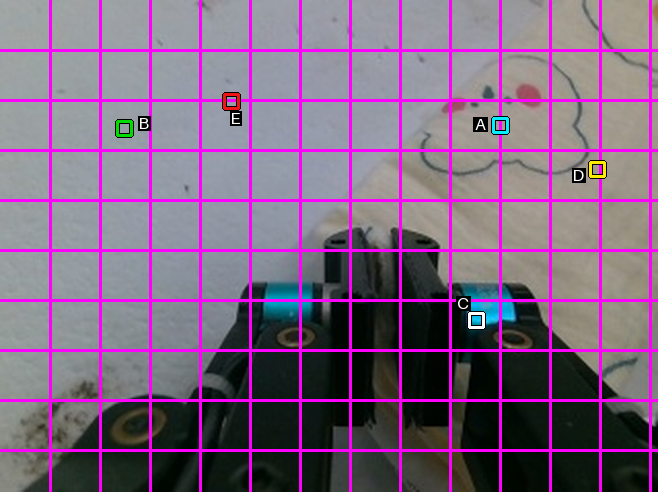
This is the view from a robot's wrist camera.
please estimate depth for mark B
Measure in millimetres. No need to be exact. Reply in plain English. Mark B sits about 143 mm away.
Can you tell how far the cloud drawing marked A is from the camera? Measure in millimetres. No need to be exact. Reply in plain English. It's 146 mm away.
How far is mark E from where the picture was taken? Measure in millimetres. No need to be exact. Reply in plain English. 153 mm.
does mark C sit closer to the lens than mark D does Yes
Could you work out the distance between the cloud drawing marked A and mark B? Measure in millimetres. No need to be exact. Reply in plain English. Approximately 122 mm.
